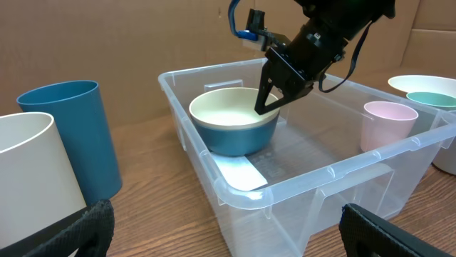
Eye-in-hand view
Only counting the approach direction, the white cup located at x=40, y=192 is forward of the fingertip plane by 3.5 in.
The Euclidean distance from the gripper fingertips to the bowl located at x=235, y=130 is 10.8 in.
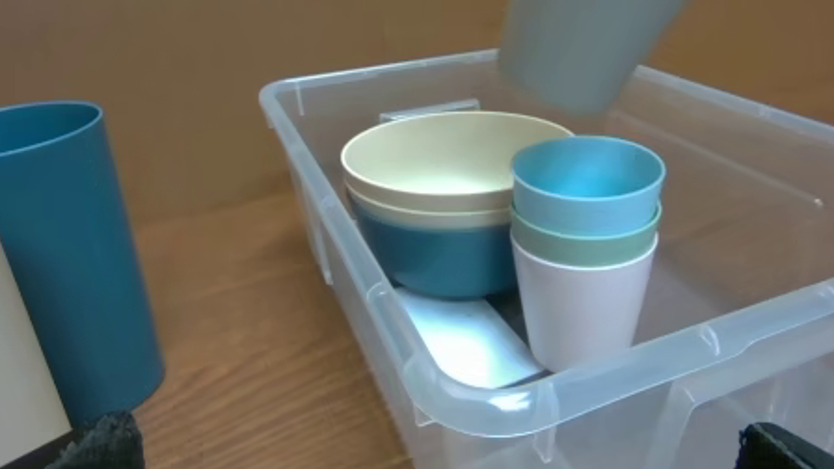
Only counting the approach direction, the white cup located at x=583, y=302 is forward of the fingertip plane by 7.4 in.
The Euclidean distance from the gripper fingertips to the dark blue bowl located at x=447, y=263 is 11.4 in.
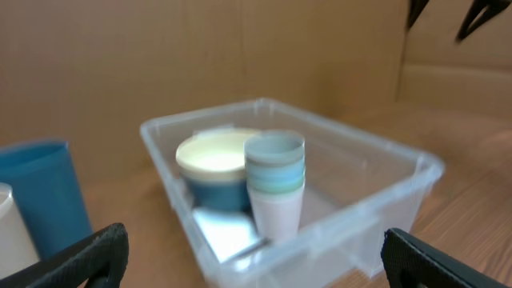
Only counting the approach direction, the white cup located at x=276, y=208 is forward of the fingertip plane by 7.3 in.
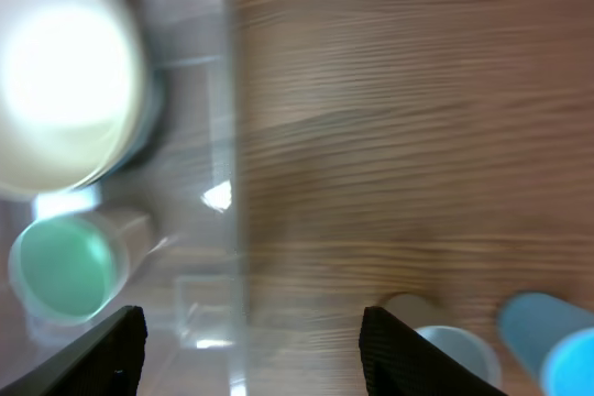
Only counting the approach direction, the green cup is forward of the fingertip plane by 5.8 in.
